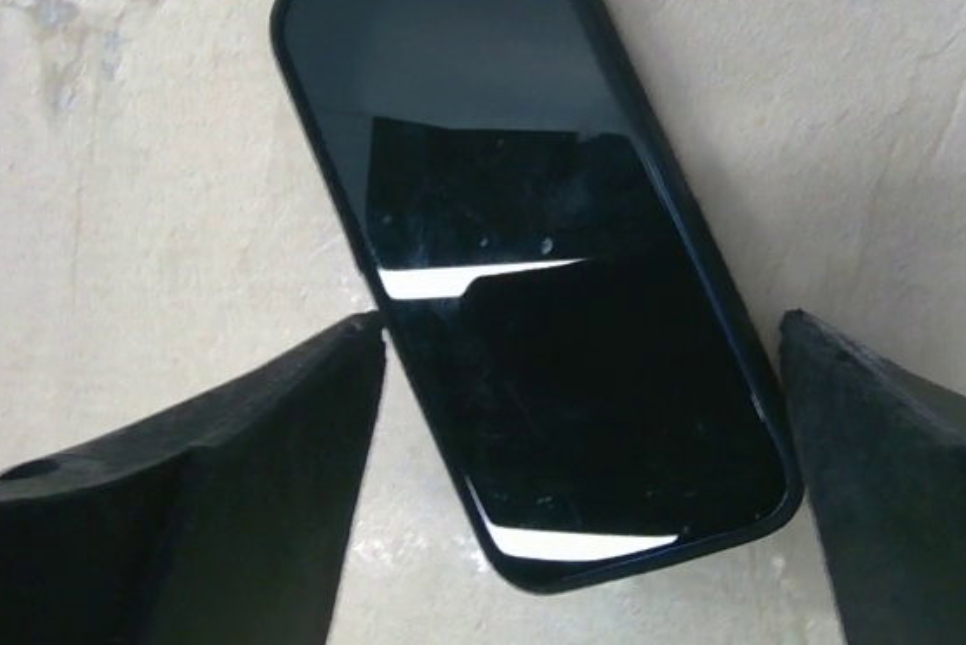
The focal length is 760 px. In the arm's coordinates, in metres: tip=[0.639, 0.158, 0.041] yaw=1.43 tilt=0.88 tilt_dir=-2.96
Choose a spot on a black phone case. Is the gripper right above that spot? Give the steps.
Black phone case: pixel (652, 148)
Where the gripper would land: (594, 364)
Error right in the picture ≈ 0.014 m
Error up in the picture ≈ 0.043 m
Picture right, in the arm's axes = (cos(yaw), sin(yaw)) = (cos(1.43), sin(1.43)) = (0.140, 0.990)
Picture up, in the arm's axes = (-sin(yaw), cos(yaw)) = (-0.990, 0.140)
Move = error right × picture right + error up × picture up = 0.014 × (0.140, 0.990) + 0.043 × (-0.990, 0.140) = (-0.041, 0.020) m
Target = tip + move = (0.639, 0.158) + (-0.041, 0.020) = (0.598, 0.178) m
Distance to move = √((-0.041)² + 0.020²) = 0.046 m
Lined up (within 0.02 m)? 0.046 ≥ 0.02, so no
